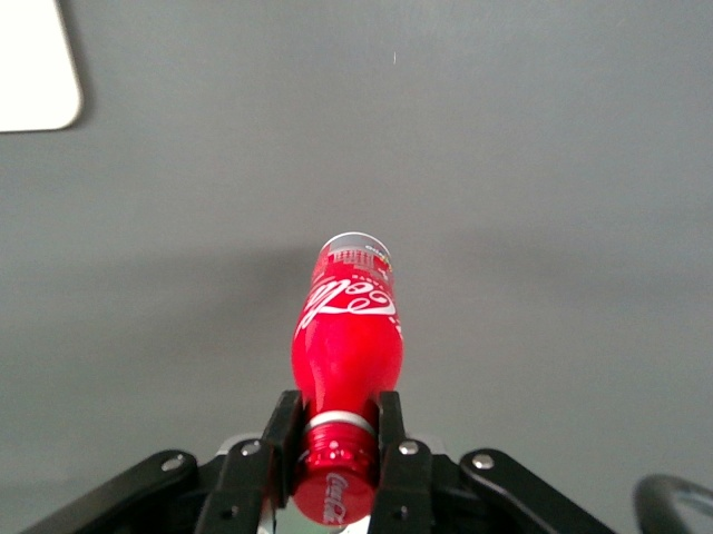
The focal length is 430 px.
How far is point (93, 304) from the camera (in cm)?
46.4
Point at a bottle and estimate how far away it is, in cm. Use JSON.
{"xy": [348, 323], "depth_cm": 16.0}
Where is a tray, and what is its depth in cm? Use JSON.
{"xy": [33, 67], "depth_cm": 38.4}
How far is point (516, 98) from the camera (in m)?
0.403
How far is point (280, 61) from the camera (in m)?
0.389
